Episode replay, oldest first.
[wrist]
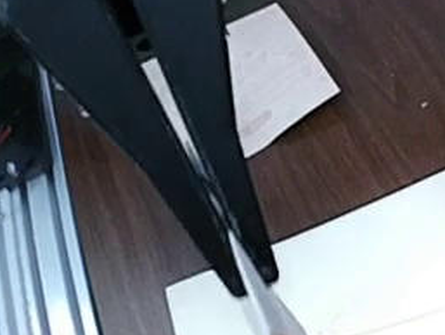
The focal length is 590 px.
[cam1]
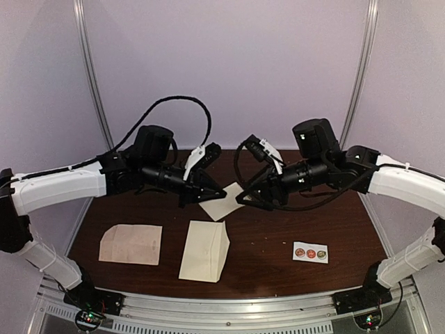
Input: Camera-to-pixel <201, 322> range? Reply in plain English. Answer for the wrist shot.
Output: By my estimate, pixel <201, 322> is 0.395 meters from the camera.
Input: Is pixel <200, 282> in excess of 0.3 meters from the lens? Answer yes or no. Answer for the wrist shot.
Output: yes
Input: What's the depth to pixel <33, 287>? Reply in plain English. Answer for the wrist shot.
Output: The camera is separated from pixel <33, 287> by 0.455 meters.
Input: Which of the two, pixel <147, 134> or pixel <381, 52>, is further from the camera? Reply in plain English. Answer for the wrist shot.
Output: For pixel <147, 134> versus pixel <381, 52>, the deeper object is pixel <381, 52>.
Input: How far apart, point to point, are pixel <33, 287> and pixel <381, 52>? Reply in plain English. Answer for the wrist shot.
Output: Pixel <381, 52> lies at a distance from pixel <33, 287> of about 0.339 meters.
